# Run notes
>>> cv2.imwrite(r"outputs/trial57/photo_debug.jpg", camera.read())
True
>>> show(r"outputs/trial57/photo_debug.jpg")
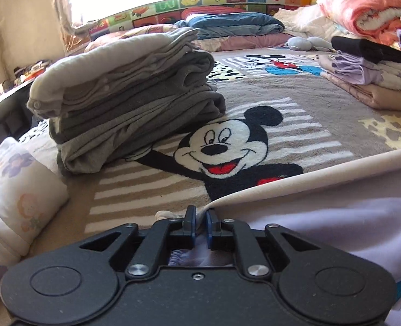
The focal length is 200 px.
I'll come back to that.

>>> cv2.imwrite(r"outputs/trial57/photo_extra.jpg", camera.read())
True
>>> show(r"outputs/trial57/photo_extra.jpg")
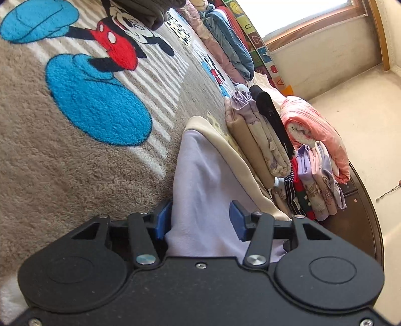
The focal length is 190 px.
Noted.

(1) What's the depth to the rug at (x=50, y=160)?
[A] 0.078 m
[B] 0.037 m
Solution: [A] 0.078 m
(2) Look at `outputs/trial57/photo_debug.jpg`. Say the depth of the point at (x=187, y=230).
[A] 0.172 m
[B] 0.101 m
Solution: [B] 0.101 m
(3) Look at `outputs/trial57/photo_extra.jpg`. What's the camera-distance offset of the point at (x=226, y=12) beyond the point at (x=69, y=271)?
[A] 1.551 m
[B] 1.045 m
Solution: [B] 1.045 m
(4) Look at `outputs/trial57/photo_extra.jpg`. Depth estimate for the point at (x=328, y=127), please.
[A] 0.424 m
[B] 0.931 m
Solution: [B] 0.931 m
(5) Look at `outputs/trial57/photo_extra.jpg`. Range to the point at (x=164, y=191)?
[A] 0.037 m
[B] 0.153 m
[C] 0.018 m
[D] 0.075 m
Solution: [B] 0.153 m
